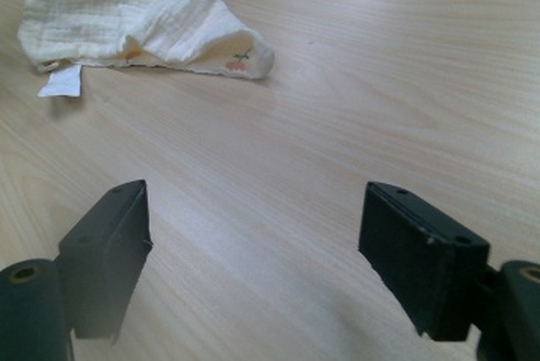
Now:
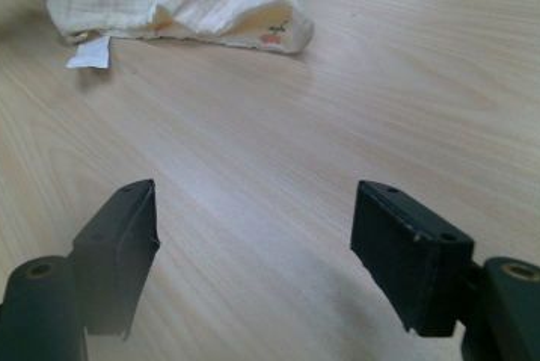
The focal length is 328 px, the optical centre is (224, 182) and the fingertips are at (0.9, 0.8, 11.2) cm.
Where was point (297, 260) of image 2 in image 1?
[265, 274]
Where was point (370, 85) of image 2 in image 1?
[327, 107]
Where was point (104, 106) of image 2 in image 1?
[77, 133]
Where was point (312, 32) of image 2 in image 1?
[274, 59]
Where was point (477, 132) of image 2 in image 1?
[422, 147]
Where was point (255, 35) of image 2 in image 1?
[221, 62]
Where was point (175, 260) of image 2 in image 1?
[149, 281]
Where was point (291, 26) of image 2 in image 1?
[254, 54]
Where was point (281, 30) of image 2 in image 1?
[245, 58]
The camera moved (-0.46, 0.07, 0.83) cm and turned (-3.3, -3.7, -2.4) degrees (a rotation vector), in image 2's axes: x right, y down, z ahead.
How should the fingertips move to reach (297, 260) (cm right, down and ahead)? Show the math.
In image 1: (265, 274)
Lens distortion: small
With the camera's turn undone = (265, 274) rotated by (3.3, 3.7, 2.4) degrees = (282, 257)
Shift in x = 282 - 297 = -15 px
Pixels from centre = 282 - 224 = 58 px
Depth = (focal length * move right - pixels from centre * move ahead) / shift = (328 * (-0.46) - 58 * 0.83) / (-15) = (-150.88 - 48.14) / (-15) = -199.02 / (-15) = 13.3 cm
Right of the camera = (x - centre x) * depth / focal length = (297 - 224) * 13.3 / 328 = 3.0 cm
Down from the camera = (y - centre y) * depth / focal length = (260 - 182) * 13.3 / 328 = 3.2 cm
From the fingertips = (right, down, depth) - fingertips = (3.0, 3.2, 13.3) - (0.9, 0.8, 11.2) = (2.1, 2.4, 2.1) cm
Is that point where the fingertips would close? no
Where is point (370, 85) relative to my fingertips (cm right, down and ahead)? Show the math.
In image 1: (327, 107)
Lens distortion: small
With the camera's turn undone = (327, 107) rotated by (3.3, 3.7, 2.4) degrees = (356, 90)
Shift in x = 356 - 370 = -14 px
Pixels from centre = 356 - 224 = 132 px
Depth = (focal length * move right - pixels from centre * move ahead) / shift = (328 * (-0.46) - 132 * 0.83) / (-14) = (-150.88 - 109.56) / (-14) = -260.44 / (-14) = 18.6 cm
Right of the camera = (x - centre x) * depth / focal length = (370 - 224) * 18.6 / 328 = 8.3 cm
Down from the camera = (y - centre y) * depth / focal length = (85 - 182) * 18.6 / 328 = -5.5 cm
From the fingertips = (right, down, depth) - fingertips = (8.3, -5.5, 18.6) - (0.9, 0.8, 11.2) = (7.4, -6.3, 7.4) cm
Is that point where the fingertips would close? no
